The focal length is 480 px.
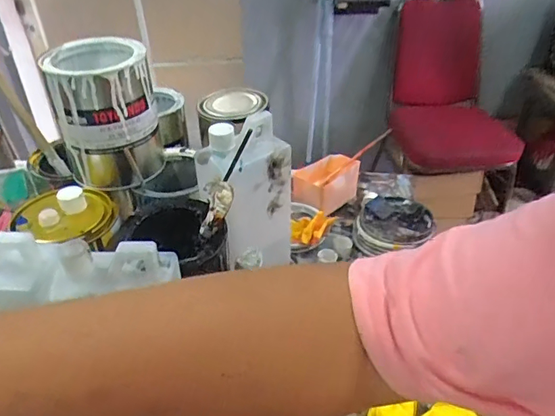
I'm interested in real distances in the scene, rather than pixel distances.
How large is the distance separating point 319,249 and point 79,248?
36.8 centimetres

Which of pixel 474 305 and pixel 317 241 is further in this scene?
pixel 317 241

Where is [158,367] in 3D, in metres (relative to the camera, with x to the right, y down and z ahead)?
(-0.050, 0.067, 0.201)

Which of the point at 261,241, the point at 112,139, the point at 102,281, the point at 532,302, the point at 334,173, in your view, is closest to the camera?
the point at 532,302

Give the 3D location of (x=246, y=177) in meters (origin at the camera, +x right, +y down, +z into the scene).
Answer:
(-0.033, -0.032, 0.505)

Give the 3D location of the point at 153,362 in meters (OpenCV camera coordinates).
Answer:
(-0.052, 0.064, 0.200)

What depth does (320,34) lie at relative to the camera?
1.641 m

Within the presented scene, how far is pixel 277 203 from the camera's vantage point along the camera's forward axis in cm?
56.4

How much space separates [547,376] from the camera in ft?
0.771

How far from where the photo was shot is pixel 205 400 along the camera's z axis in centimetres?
22.3

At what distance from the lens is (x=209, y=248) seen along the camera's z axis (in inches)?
19.61

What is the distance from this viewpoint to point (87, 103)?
480 millimetres

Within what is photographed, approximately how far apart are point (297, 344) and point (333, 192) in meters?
0.546

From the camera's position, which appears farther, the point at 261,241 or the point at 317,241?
the point at 317,241

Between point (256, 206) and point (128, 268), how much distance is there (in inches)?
7.34

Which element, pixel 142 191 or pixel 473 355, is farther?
pixel 142 191

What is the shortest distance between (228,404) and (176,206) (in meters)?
0.314

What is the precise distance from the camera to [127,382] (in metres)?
0.197

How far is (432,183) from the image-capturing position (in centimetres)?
176.3

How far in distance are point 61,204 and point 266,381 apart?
350 mm

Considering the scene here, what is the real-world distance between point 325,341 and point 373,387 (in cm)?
4.7

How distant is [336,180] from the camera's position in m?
0.788

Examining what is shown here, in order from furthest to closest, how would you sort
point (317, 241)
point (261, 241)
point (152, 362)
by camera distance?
point (317, 241)
point (261, 241)
point (152, 362)
